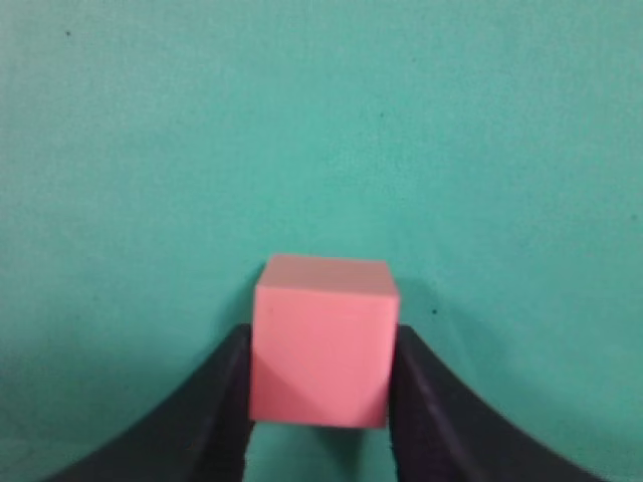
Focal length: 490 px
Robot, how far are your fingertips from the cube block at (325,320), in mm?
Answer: About 14 mm from the cube block at (325,320).
